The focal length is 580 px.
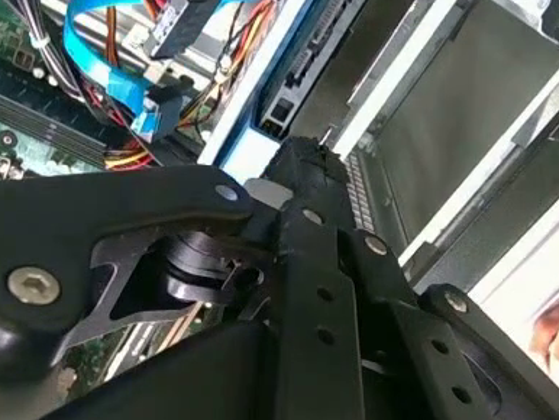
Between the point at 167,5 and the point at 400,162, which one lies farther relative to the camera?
the point at 400,162

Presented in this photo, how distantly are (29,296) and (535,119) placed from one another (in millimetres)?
160

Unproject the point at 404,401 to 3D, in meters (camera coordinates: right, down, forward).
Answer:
(0.019, 0.029, 0.087)

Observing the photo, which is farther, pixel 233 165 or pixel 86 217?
pixel 233 165

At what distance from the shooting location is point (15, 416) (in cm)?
6.4

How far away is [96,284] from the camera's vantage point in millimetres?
95

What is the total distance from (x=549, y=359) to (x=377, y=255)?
36.0cm

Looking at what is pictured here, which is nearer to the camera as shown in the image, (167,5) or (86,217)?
(86,217)

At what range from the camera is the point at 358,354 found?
83 mm

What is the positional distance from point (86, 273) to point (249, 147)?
0.13 metres

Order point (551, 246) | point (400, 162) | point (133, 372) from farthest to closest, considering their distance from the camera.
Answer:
point (551, 246) → point (400, 162) → point (133, 372)

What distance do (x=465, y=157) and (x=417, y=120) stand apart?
0.07 metres

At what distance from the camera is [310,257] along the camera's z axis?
0.339 ft

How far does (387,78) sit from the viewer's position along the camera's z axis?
0.611 feet

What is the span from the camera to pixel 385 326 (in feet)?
0.33

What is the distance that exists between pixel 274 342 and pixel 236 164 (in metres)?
0.13

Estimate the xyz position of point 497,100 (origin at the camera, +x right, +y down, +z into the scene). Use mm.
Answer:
(90, -45, 239)

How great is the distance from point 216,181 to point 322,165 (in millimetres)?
44

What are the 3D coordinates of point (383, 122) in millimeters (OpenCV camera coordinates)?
(64, -54, 354)

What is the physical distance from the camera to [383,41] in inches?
7.17

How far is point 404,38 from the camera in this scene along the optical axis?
18.1cm

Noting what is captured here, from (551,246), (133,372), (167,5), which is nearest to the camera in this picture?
(133,372)

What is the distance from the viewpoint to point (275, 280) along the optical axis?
96 mm
